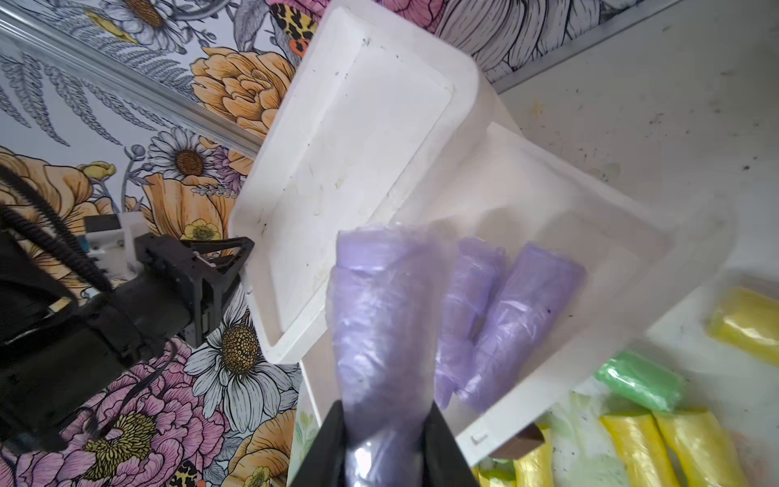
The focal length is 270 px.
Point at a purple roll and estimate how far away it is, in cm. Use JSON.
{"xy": [545, 279], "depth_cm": 16.2}
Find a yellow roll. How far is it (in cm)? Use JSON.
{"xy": [631, 428], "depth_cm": 23.2}
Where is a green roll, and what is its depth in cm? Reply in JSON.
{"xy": [642, 381], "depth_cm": 23.2}
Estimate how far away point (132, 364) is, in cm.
21.0
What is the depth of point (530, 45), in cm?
39.4
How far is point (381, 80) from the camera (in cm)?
22.8
